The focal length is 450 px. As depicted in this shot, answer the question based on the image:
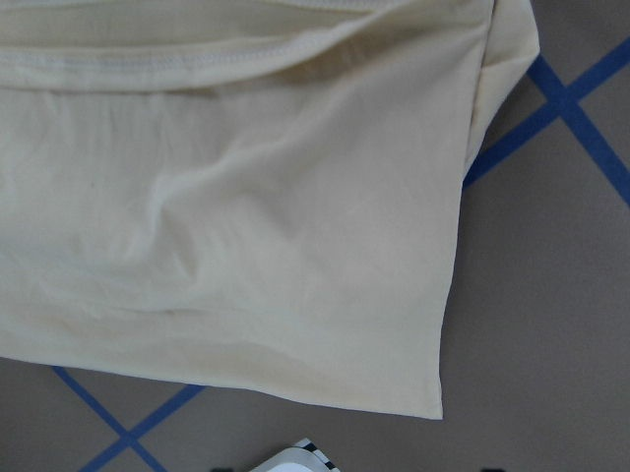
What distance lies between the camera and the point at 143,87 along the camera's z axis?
0.28 metres

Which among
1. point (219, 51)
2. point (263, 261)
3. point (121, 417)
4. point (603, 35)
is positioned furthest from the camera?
point (121, 417)

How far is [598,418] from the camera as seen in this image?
0.28 metres

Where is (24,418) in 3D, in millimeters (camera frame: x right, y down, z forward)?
(-250, 158, 388)

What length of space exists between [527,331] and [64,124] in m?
0.32

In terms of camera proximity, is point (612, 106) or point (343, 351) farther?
point (343, 351)

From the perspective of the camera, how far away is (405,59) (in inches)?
9.59

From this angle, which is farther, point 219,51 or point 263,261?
point 263,261

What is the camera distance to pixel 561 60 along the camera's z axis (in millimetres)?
230

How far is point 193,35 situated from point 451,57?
14.6cm

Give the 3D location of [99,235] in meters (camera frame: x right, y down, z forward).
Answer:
(-0.144, 0.001, 0.303)

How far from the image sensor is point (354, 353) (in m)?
0.30

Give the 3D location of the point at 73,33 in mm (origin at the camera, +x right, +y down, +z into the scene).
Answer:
(-147, -122, 274)

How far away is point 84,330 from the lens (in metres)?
0.34

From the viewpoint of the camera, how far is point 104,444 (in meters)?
0.38

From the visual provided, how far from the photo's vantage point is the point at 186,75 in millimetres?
269

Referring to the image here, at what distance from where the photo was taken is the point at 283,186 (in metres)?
0.28

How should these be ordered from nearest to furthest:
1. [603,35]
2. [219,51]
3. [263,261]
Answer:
[603,35] → [219,51] → [263,261]

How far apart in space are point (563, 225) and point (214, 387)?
258 mm

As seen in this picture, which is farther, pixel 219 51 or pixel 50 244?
pixel 50 244

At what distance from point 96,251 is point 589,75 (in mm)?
310

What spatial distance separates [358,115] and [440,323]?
136 mm

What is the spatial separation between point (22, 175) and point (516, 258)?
1.059ft
